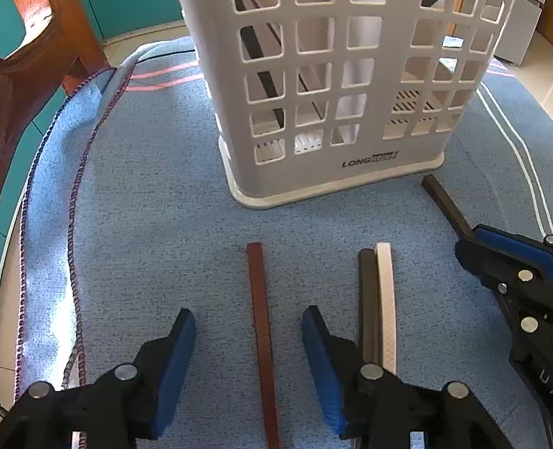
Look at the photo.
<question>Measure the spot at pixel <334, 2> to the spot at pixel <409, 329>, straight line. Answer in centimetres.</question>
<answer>They're about 13.0 centimetres apart.</answer>
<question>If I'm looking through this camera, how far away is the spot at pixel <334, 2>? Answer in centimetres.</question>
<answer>Close to 6.9 centimetres.</answer>
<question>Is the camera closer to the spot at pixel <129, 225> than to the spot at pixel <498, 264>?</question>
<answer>no</answer>
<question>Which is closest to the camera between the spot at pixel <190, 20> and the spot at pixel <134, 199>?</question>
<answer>the spot at pixel <190, 20></answer>
